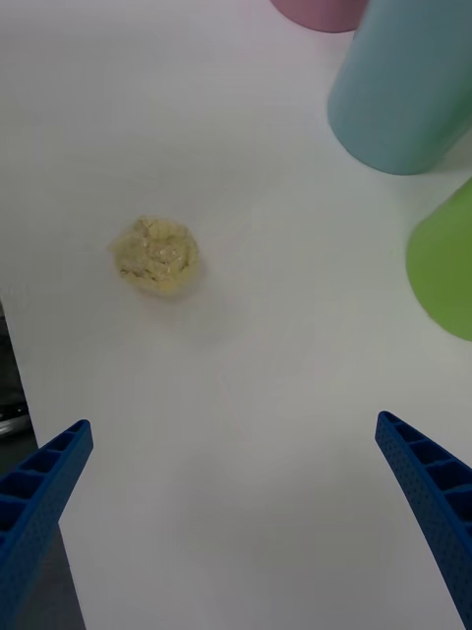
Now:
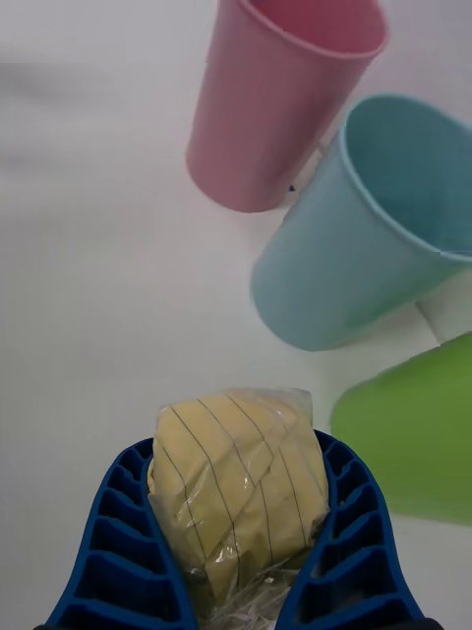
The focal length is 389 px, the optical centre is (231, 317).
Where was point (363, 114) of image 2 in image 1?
out of view
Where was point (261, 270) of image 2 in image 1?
[339, 78]
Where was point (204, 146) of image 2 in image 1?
out of view
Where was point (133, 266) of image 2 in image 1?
[204, 79]
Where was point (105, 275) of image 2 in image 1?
[176, 86]
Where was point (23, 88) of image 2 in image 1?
out of view
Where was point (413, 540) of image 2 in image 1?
out of view
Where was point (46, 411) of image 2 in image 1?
[120, 203]
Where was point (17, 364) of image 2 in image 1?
[93, 160]
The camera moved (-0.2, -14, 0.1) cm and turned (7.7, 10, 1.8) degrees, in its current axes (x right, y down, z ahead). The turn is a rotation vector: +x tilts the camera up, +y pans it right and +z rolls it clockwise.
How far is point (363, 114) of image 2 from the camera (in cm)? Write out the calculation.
Match in image 1: out of view, so can't triangulate
Estimated depth: about 32.4 cm
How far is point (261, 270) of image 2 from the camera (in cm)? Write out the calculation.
Match in image 1: (339, 78)
Lens distortion: too large to triangulate
Estimated depth: about 43.7 cm
